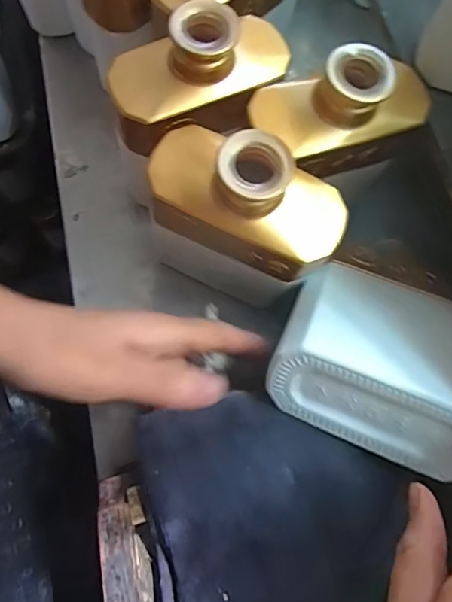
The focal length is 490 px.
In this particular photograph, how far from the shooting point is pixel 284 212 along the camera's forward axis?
264mm

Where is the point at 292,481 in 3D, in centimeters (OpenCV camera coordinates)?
(3.2, 8.7, 26.7)

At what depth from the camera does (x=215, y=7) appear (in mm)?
252

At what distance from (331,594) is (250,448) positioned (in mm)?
73

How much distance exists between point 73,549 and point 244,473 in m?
0.18

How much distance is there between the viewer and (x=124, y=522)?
0.27 m

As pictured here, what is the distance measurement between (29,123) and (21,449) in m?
0.42

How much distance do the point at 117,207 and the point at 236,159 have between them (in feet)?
0.59

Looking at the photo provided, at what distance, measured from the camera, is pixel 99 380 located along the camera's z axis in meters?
0.24

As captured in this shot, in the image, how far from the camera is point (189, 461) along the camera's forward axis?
266mm

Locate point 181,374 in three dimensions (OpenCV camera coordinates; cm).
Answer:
(-2.2, 3.3, 24.8)

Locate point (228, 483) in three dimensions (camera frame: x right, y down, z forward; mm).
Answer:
(0, 88, 264)

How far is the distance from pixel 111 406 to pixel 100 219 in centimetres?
14.7

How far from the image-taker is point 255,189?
0.780 ft

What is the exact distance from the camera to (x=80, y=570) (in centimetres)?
37.1

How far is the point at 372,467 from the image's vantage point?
0.28 m

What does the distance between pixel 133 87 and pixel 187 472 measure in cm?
21.4

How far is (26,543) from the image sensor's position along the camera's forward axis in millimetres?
258
